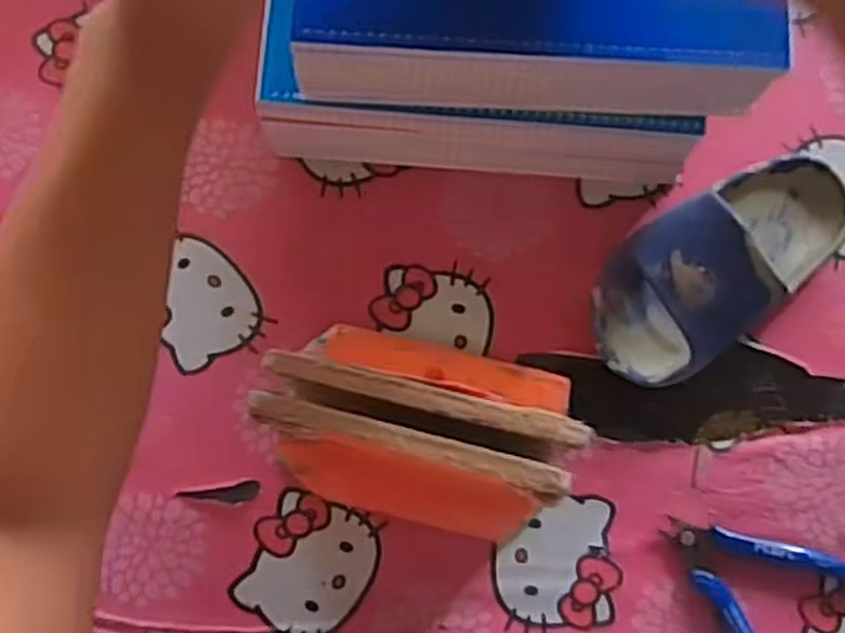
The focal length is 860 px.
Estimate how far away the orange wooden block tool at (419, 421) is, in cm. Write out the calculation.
Edges: (248, 395), (571, 475)
True span parallel to the image plane ≈ 17.6 cm
Span in pixels = √((571 − 248)² + (475 − 395)²) = 333 px
Distance from the camera = focal length × true span / span in pixels = 860 × 17.6 / 333 = 45.5 cm
